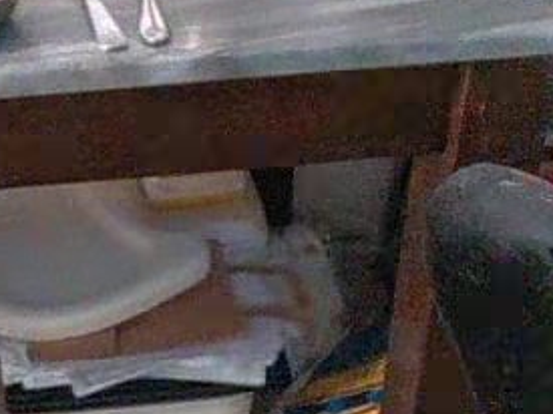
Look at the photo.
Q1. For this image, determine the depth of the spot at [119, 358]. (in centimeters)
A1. around 89.9 centimeters

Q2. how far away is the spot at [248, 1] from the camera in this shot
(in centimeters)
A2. around 54.0 centimeters

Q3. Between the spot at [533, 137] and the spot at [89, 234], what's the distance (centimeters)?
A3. around 61.7 centimeters

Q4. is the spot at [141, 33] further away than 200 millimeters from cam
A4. yes

